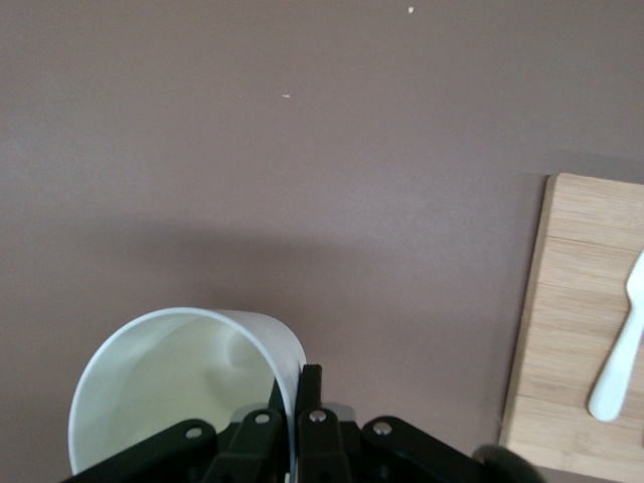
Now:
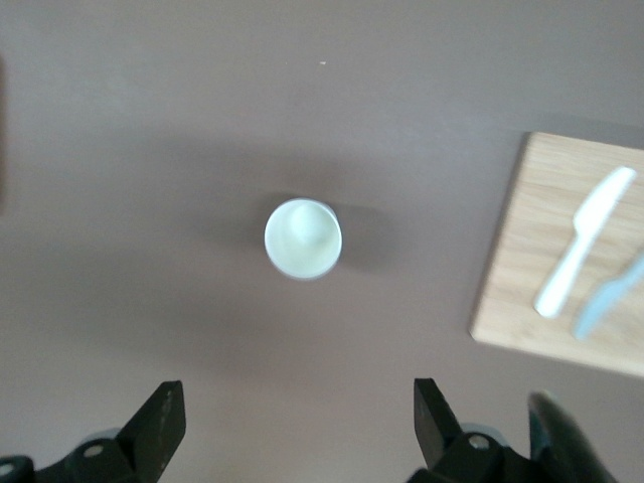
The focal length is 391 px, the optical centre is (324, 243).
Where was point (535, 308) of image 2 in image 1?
[588, 409]
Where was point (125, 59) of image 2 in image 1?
[33, 95]
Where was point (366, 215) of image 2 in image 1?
[348, 288]
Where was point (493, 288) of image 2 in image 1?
[526, 382]
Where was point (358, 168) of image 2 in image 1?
[335, 225]
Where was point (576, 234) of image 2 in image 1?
[629, 305]
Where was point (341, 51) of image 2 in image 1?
[309, 83]
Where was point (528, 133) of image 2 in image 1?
[550, 176]
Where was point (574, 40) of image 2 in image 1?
[588, 68]
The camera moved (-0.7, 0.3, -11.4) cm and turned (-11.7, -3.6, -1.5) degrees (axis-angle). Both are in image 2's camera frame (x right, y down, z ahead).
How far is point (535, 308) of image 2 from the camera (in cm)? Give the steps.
Same point in image 1: (588, 409)
Lens distortion: small
Without the rotation = (588, 409) rotated by (11.7, 3.6, 1.5) degrees = (603, 333)
Parallax in x = 603 - 535 = 68 px
Pixels from centre = 603 - 324 = 279 px
Depth = (focal length * move right - pixels from centre * move ahead) / parallax = (391 * (-0.7) - 279 * (-11.4)) / 68 = (-273.7 - (-3180.6)) / 68 = 2906.9 / 68 = 42.7 cm
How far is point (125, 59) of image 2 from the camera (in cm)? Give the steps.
Same point in image 1: (33, 95)
Lens distortion: small
Without the rotation = (33, 95) rotated by (11.7, 3.6, 1.5) degrees = (47, -4)
Parallax in x = 47 - 125 = -78 px
Pixels from centre = 47 - 324 = -277 px
Depth = (focal length * move right - pixels from centre * move ahead) / parallax = (391 * (-0.7) - (-277) * (-11.4)) / (-78) = (-273.7 - 3157.8) / (-78) = -3431.5 / (-78) = 44.0 cm
